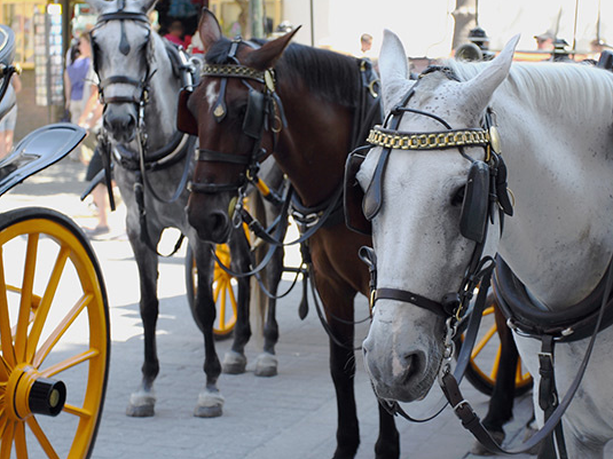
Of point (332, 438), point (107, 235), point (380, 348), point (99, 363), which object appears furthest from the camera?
point (107, 235)

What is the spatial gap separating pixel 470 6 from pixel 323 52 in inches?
265

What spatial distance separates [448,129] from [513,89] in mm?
326

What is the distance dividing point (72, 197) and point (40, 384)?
10459mm

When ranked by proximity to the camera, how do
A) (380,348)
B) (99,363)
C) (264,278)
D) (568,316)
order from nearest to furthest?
1. (380,348)
2. (568,316)
3. (99,363)
4. (264,278)

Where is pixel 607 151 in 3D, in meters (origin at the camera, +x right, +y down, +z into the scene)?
(0.75, -0.19, 2.42)

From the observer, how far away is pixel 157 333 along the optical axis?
23.2 feet

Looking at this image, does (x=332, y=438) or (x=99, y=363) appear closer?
(x=99, y=363)

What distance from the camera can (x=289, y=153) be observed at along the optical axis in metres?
4.15

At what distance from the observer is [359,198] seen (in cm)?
216

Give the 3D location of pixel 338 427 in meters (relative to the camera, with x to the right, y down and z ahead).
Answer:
(0.14, 0.85, 4.24)

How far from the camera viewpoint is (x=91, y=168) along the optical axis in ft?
21.8

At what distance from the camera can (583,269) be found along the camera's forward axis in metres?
2.40

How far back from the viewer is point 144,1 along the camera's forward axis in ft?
17.6

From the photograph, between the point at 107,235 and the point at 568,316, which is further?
the point at 107,235

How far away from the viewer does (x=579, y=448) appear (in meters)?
2.71

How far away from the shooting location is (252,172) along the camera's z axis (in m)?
4.18

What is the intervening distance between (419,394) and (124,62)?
353 cm

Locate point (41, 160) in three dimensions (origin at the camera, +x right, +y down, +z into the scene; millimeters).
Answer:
(-927, -242, 3497)

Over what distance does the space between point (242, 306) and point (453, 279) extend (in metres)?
4.07

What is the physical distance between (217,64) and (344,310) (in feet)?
3.86

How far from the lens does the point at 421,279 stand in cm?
199

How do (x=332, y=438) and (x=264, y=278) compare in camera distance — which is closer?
(x=332, y=438)
